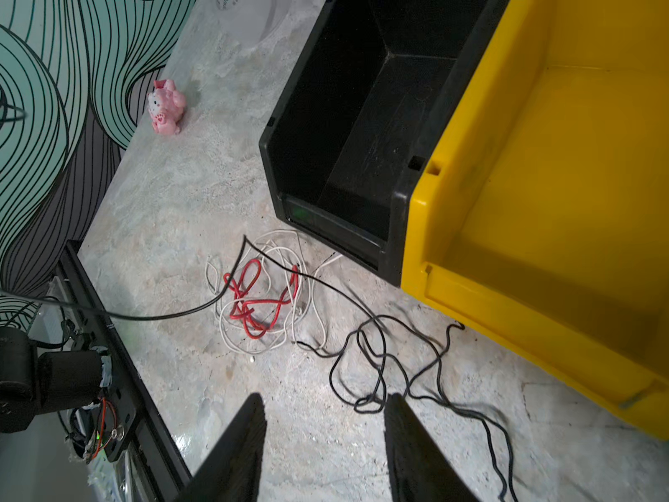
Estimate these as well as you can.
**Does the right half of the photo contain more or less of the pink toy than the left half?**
less

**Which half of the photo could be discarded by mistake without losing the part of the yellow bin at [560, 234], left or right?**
left

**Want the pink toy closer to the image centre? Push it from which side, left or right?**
left

